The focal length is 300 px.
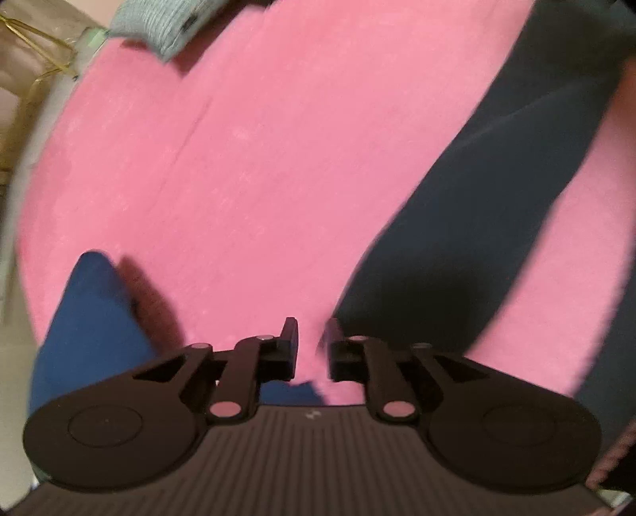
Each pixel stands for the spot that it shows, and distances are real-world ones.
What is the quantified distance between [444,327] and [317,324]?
0.127m

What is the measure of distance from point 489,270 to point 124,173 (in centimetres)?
57.8

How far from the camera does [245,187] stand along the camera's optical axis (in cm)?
34.9

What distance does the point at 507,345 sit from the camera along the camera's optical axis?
23.1cm

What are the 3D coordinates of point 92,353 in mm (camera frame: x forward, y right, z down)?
(294, -294, 129)

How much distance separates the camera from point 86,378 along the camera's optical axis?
28.0 cm

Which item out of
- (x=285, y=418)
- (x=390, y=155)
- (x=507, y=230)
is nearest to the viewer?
(x=285, y=418)

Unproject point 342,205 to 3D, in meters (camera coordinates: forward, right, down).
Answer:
(0.305, 0.028, -0.053)

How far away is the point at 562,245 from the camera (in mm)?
220

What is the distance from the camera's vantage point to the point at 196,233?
36.8 centimetres

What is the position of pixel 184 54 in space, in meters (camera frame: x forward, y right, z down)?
(0.450, -0.263, -0.405)

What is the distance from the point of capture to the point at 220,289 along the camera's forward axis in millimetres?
345

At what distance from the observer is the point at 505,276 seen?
0.223m

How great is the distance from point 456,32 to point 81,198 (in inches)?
30.77

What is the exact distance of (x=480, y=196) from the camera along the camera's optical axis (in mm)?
227

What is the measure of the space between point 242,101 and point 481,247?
0.357 meters

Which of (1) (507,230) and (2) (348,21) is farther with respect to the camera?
(2) (348,21)

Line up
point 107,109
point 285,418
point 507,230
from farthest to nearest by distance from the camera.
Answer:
point 107,109 > point 507,230 > point 285,418

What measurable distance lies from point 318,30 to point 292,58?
0.067 metres

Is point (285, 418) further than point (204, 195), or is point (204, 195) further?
point (204, 195)

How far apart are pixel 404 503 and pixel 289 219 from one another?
30.3cm

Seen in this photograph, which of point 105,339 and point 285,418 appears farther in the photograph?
point 105,339

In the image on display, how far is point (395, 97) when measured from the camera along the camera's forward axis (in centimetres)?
29.8
